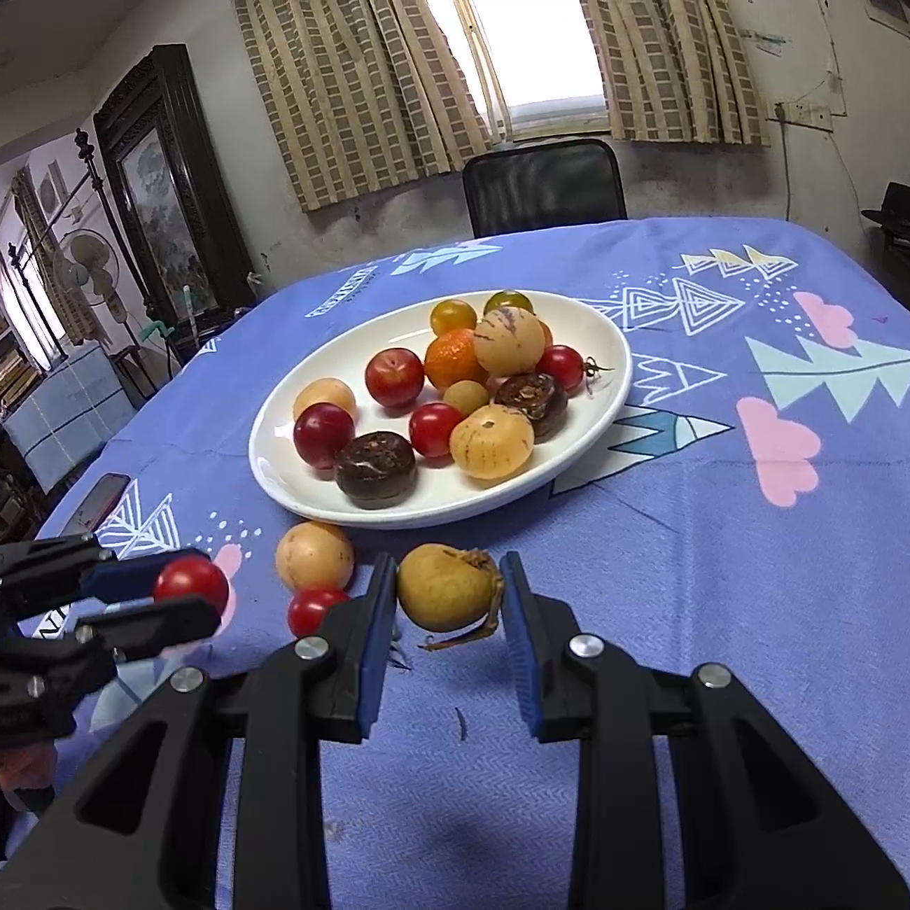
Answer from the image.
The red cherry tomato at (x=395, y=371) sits 273 mm from the camera.
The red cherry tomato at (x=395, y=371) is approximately 40 mm in width.
